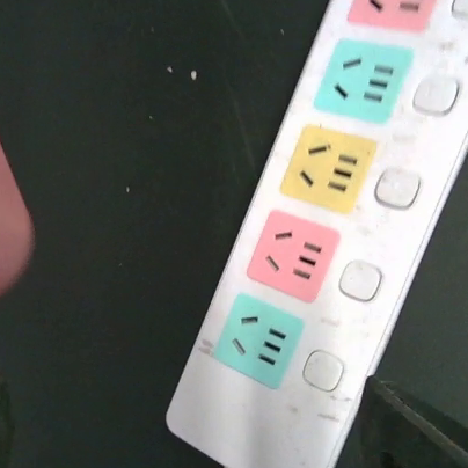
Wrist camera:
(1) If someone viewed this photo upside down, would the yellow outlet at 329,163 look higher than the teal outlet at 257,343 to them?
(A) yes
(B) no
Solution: B
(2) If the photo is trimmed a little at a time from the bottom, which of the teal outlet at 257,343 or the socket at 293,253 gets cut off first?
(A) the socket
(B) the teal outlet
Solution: B
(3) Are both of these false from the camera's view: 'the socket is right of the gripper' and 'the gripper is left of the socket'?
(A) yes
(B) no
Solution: B
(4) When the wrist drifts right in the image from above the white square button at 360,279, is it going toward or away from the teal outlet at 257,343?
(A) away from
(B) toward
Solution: A
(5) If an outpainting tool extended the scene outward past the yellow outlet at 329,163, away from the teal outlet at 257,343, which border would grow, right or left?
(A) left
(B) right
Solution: B
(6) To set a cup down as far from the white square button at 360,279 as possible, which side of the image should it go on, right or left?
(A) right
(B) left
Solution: B
